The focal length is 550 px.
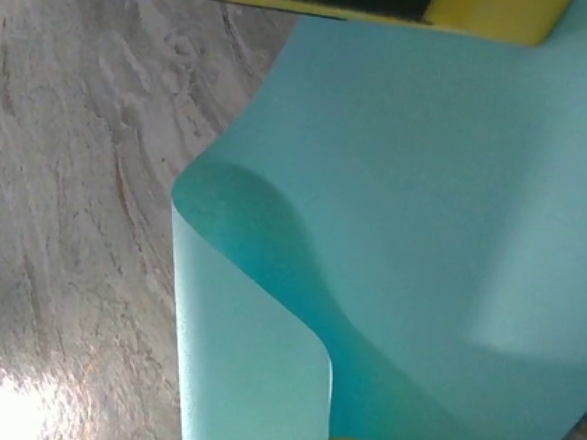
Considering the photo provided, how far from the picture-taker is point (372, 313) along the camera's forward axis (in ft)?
0.33

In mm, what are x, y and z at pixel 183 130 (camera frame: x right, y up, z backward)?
(-29, 24, -151)

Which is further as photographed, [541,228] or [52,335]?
[52,335]

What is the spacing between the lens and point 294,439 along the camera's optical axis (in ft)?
0.35

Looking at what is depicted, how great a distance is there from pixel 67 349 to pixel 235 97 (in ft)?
0.32

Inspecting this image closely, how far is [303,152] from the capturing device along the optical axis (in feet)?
0.39

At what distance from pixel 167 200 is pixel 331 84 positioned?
0.06 m

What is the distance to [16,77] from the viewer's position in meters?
0.22

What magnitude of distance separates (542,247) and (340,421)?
0.163 feet

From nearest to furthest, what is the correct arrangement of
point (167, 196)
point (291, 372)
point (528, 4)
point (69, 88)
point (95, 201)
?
point (528, 4) → point (291, 372) → point (167, 196) → point (95, 201) → point (69, 88)

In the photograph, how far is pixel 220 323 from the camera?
0.12 m

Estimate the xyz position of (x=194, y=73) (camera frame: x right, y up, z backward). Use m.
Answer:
(-0.026, 0.039, -0.152)

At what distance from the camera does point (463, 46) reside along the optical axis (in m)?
0.10

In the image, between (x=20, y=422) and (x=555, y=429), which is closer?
(x=555, y=429)

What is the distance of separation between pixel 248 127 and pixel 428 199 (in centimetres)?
5.2

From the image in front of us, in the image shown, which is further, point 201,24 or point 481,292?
point 201,24

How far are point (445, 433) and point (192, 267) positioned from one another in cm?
7.2

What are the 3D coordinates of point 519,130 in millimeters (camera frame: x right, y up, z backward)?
(37, 15, -89)

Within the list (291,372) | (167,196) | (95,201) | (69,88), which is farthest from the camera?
(69,88)

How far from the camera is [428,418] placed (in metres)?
0.09

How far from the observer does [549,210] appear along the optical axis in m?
0.08

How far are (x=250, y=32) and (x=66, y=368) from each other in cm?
11.5

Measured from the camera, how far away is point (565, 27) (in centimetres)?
8.8
